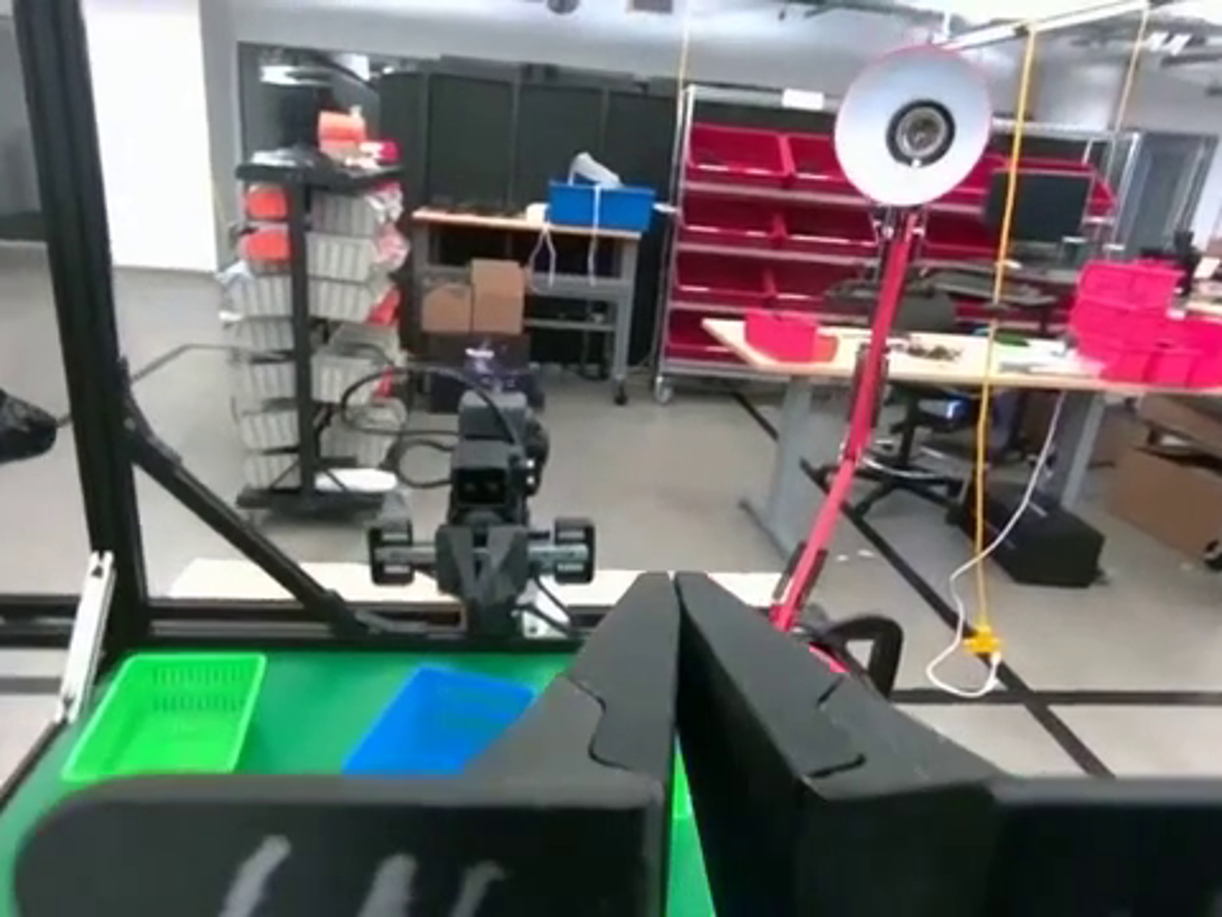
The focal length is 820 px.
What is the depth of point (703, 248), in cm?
406.7
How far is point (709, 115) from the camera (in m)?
4.10
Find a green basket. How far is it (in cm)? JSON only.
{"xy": [169, 722], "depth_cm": 68.4}
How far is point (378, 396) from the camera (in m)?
3.01
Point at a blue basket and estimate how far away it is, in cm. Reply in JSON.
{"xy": [617, 207], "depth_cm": 393.1}
